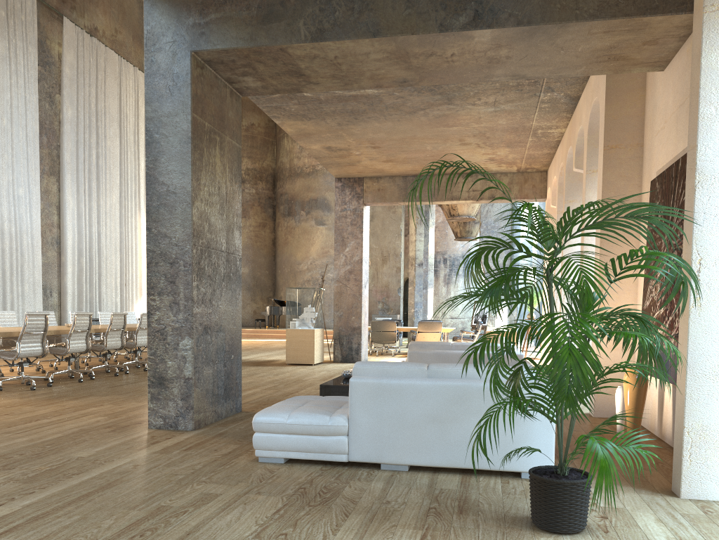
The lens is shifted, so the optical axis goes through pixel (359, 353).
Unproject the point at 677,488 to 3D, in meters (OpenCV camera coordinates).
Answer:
(1.89, 0.80, 3.66)

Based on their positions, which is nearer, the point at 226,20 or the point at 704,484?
the point at 704,484

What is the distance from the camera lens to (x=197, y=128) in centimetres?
540

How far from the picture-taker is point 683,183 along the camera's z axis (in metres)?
4.74

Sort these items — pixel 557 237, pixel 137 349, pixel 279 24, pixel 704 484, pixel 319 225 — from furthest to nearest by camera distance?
pixel 319 225 → pixel 137 349 → pixel 279 24 → pixel 704 484 → pixel 557 237

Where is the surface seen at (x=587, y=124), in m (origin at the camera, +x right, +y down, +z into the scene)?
(2.71, -2.73, 7.34)

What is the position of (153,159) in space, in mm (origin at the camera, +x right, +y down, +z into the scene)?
(-1798, -1693, 5383)

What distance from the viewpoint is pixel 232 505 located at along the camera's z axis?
3373 millimetres

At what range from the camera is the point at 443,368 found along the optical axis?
4171mm

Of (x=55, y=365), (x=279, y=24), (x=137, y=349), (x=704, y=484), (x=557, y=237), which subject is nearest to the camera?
(x=557, y=237)

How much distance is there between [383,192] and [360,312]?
8.23 ft

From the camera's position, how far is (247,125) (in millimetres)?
27629

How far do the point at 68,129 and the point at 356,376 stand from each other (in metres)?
15.6

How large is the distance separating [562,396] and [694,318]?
1.31 meters

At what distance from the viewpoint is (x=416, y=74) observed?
5689mm

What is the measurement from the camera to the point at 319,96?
8014 mm

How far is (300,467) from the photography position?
13.9ft

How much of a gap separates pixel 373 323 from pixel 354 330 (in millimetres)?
2050

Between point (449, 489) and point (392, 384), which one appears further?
point (392, 384)

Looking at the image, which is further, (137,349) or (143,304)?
(143,304)

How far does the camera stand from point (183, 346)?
17.8 feet

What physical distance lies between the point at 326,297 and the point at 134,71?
1133 cm

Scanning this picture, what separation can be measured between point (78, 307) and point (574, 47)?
50.3 ft
